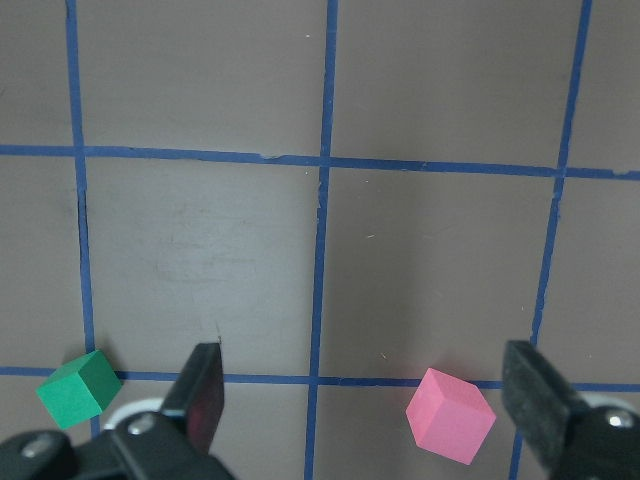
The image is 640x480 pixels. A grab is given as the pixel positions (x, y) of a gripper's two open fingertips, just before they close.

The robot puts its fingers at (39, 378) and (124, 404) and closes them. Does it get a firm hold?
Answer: Yes

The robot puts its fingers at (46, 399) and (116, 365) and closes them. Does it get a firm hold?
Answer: Yes

